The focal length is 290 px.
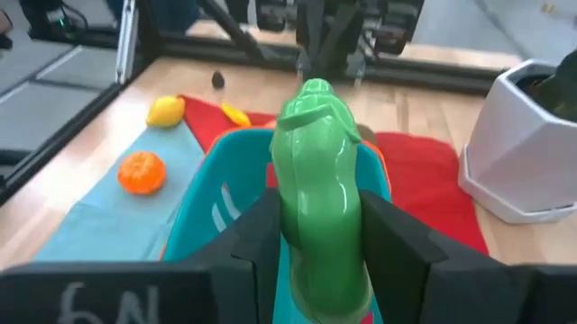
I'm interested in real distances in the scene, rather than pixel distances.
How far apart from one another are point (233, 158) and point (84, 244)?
7.28 inches

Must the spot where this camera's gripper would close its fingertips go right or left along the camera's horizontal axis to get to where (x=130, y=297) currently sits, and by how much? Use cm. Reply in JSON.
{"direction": "left", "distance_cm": 2.9}

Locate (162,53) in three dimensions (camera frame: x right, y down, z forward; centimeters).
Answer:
(-25.6, -22.0, 59.8)

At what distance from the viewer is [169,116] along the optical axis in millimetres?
426

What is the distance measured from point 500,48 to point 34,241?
318.5 cm

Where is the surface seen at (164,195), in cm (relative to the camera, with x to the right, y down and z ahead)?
(-14.9, 4.3, 35.3)

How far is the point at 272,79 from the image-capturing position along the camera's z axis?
1.803 ft

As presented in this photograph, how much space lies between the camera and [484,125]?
0.336 metres

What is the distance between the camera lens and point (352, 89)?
53.4 centimetres

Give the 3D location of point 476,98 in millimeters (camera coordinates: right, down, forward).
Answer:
(340, -111, 523)

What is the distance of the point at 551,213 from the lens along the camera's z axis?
0.327m

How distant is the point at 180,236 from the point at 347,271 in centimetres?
15.6

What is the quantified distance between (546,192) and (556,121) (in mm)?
92

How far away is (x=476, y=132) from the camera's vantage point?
1.169 feet

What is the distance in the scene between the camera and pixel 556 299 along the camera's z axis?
0.115 ft

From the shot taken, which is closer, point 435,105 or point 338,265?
point 338,265

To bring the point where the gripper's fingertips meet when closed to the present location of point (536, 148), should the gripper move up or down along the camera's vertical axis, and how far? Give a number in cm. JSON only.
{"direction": "up", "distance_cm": 2.9}

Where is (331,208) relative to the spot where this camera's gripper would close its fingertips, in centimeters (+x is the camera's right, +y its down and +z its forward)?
(0.3, -0.3, -1.5)

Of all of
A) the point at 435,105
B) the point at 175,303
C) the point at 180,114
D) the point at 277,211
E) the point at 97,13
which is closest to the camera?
the point at 175,303

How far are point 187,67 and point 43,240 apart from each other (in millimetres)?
380

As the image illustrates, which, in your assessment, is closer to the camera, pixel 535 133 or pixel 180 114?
pixel 535 133

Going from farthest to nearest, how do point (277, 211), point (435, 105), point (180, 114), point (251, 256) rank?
point (435, 105), point (180, 114), point (277, 211), point (251, 256)

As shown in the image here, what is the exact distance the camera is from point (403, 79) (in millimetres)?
537

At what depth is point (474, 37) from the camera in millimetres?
2611

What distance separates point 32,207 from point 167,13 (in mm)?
433

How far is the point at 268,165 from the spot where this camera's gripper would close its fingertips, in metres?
0.226
